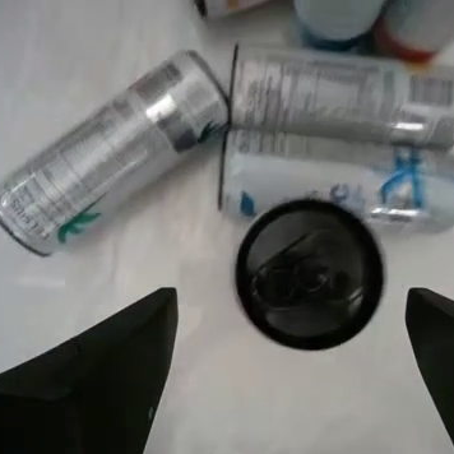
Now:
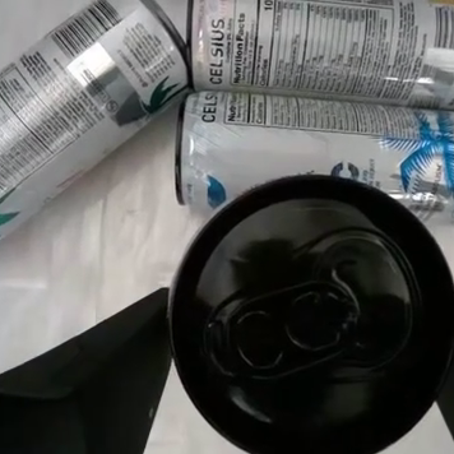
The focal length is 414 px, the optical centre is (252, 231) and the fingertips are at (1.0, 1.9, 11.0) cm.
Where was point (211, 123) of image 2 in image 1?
[245, 153]
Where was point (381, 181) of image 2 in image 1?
[366, 199]
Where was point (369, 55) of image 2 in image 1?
[361, 107]
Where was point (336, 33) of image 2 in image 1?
[337, 91]
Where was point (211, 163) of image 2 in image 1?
[244, 183]
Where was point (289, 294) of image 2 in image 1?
[295, 261]
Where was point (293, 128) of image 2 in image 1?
[305, 158]
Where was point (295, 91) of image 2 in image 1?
[306, 131]
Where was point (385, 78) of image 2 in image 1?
[372, 123]
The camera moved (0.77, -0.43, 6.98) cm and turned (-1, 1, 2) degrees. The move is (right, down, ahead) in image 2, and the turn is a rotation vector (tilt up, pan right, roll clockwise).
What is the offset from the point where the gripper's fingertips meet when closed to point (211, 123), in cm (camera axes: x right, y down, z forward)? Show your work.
In image 1: (245, 153)
Lens distortion: small
With the camera's turn undone = (245, 153) rotated by (1, -1, -2) degrees = (235, 146)
Shift in x = 235 - 211 = 24 px
Pixels from centre = 235 - 252 = -17 px
Depth = (focal length · move right - pixels from centre · move ahead) / shift = (414 · 0.77 - (-17) · 6.98) / 24 = (318.78 - (-118.66)) / 24 = 437.44 / 24 = 18.2 cm
Right of the camera = (x - centre x) · depth / focal length = (211 - 252) · 18.2 / 414 = -1.8 cm
Down from the camera = (y - centre y) · depth / focal length = (123 - 231) · 18.2 / 414 = -4.7 cm
From the fingertips = (right, down, depth) - fingertips = (-1.8, -4.7, 18.2) - (1.0, 1.9, 11.0) = (-2.8, -6.6, 7.2) cm
Would closing now pinch that exact spot? no
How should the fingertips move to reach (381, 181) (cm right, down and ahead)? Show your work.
In image 1: (366, 199)
Lens distortion: small
With the camera's turn undone = (366, 199) rotated by (1, -1, -2) degrees = (357, 188)
Shift in x = 357 - 381 = -24 px
Pixels from centre = 357 - 252 = 105 px
Depth = (focal length · move right - pixels from centre · move ahead) / shift = (414 · 0.77 - 105 · 6.98) / (-24) = (318.78 - 732.9) / (-24) = -414.12 / (-24) = 17.3 cm
Right of the camera = (x - centre x) · depth / focal length = (381 - 252) · 17.3 / 414 = 5.4 cm
Down from the camera = (y - centre y) · depth / focal length = (181 - 231) · 17.3 / 414 = -2.1 cm
From the fingertips = (right, down, depth) - fingertips = (5.4, -2.1, 17.3) - (1.0, 1.9, 11.0) = (4.4, -4.0, 6.3) cm
Would closing now pinch that exact spot? no
